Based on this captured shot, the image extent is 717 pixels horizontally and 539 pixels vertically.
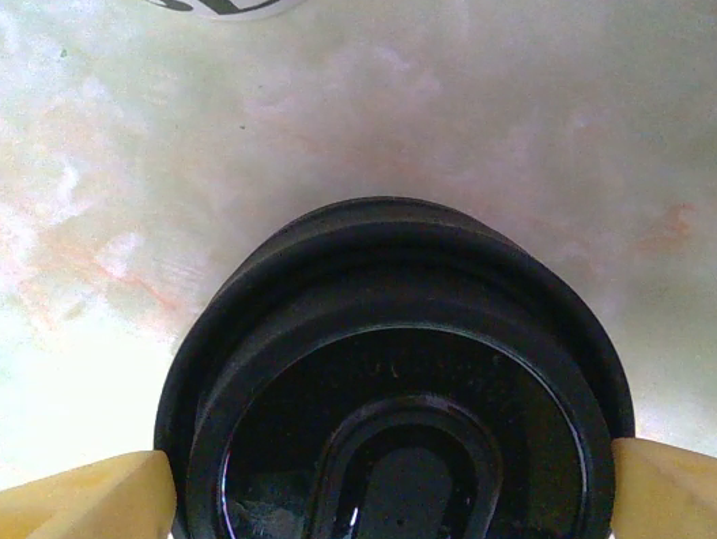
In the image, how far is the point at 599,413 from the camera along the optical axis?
8.4cm

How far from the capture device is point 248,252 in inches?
4.96

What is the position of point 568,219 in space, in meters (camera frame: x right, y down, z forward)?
(0.050, -0.012, 0.123)

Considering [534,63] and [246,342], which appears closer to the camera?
[246,342]

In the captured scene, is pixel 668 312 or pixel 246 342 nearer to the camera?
pixel 246 342

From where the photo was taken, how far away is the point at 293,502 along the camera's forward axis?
8.8cm

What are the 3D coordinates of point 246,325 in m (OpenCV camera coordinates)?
(-0.020, 0.010, 0.095)

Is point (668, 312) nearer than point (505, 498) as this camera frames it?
No

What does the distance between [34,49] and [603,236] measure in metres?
0.14

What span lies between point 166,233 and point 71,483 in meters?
0.06

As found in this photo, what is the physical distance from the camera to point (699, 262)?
0.12 m

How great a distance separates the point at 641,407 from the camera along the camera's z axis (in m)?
0.13

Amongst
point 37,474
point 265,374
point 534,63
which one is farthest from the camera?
point 37,474

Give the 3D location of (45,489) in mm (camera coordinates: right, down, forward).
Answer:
(-45, 32, 78)

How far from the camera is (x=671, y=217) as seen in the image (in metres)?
0.12

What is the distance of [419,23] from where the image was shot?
116mm

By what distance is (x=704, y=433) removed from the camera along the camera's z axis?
0.13m

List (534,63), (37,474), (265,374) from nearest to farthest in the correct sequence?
(265,374)
(534,63)
(37,474)

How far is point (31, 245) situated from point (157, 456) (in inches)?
2.64

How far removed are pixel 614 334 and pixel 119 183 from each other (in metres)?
0.12

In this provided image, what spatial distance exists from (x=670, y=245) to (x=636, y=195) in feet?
0.05

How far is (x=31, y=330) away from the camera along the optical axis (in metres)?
0.13

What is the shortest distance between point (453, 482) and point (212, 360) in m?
0.05
